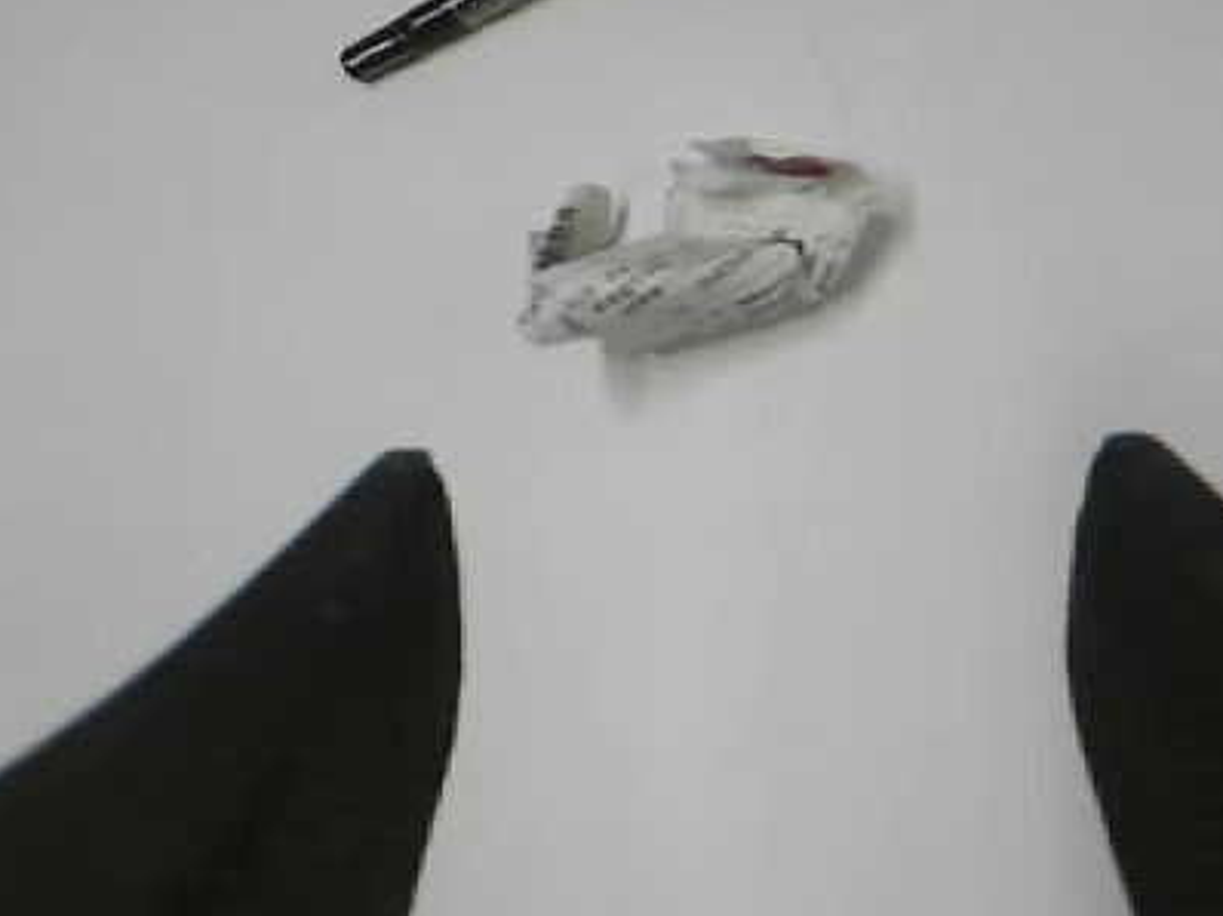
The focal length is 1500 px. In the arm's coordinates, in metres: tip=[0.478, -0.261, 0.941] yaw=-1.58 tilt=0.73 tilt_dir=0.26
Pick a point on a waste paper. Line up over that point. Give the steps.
Waste paper: at (699, 247)
Going straight down, the gripper lands at: (954, 620)
Error right in the image ≈ -0.044 m
Error up in the image ≈ 0.069 m
Image right, in the arm's axes = (cos(yaw), sin(yaw)) = (cos(-1.58), sin(-1.58)) = (-0.009, -1.000)
Image up, in the arm's axes = (-sin(yaw), cos(yaw)) = (1.000, -0.009)
Move = error right · image right + error up · image up = -0.044 · (-0.009, -1.000) + 0.069 · (1.000, -0.009) = (0.069, 0.043) m
Goal = tip + move = (0.478, -0.261) + (0.069, 0.043) = (0.547, -0.218) m
Length of the move = √(0.069² + 0.043²) = 0.081 m
Lined up already (within 0.02 m)? 0.081 ≥ 0.02, so no
